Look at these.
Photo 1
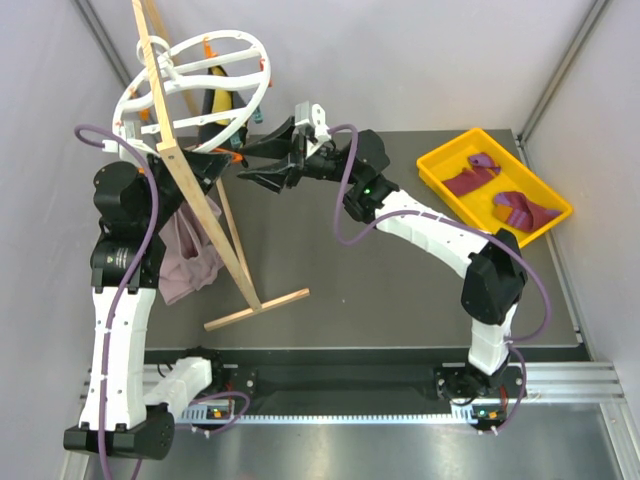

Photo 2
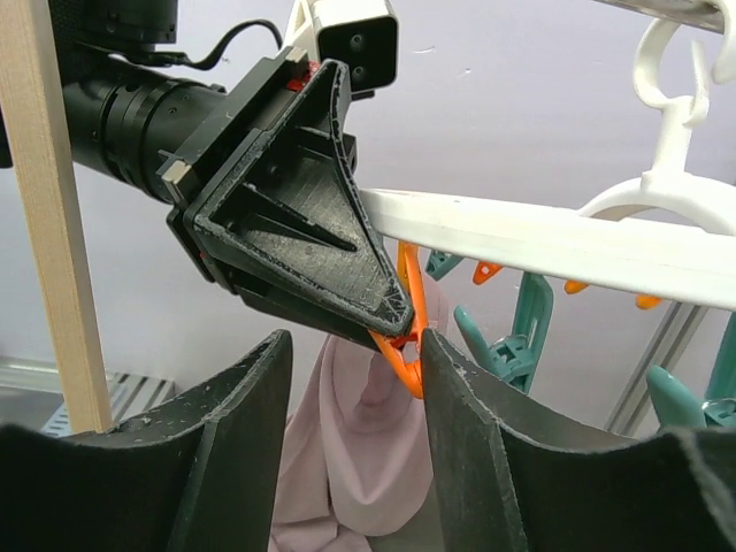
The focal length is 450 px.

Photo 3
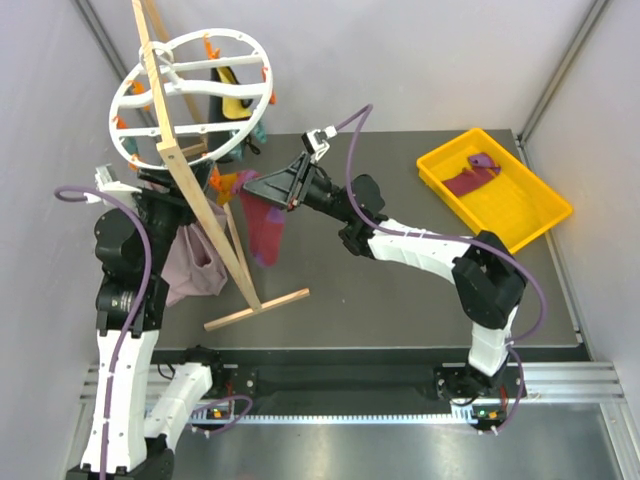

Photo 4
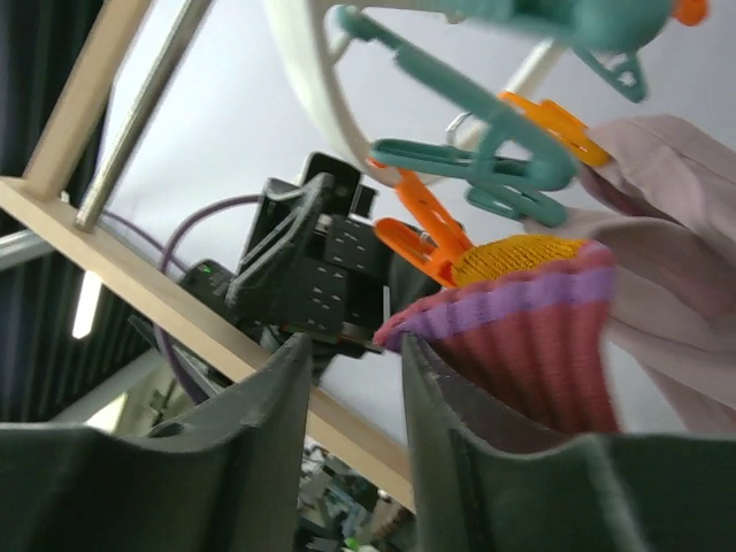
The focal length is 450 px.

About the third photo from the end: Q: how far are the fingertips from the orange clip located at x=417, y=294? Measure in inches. 1.2 in away.
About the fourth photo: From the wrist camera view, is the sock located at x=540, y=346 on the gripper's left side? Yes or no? No.
